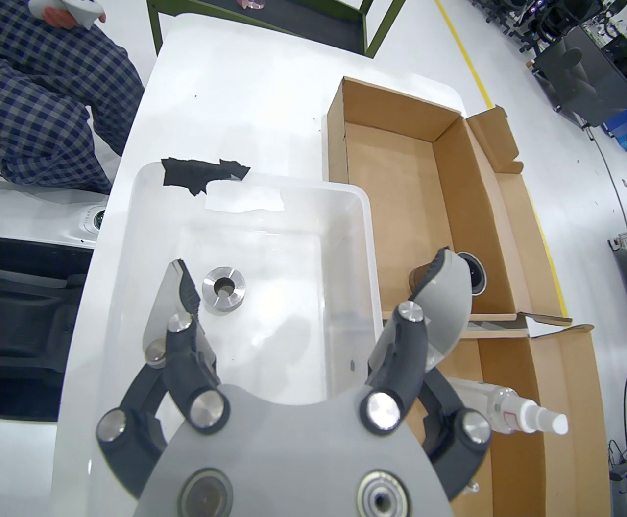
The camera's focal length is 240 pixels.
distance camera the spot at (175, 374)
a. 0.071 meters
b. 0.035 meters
a

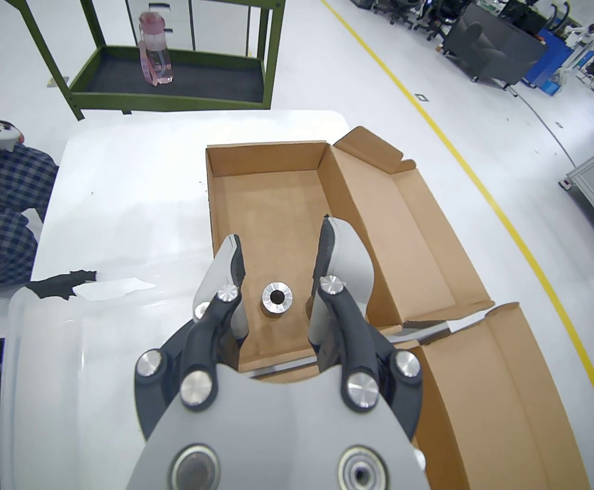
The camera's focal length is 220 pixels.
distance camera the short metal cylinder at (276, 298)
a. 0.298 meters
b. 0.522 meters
a

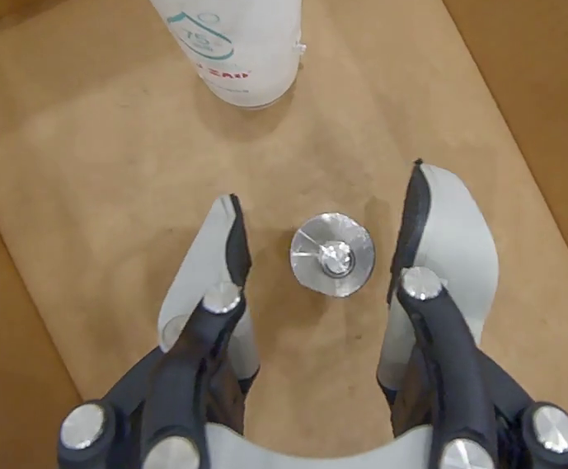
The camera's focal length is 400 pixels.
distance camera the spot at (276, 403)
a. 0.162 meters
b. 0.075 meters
a

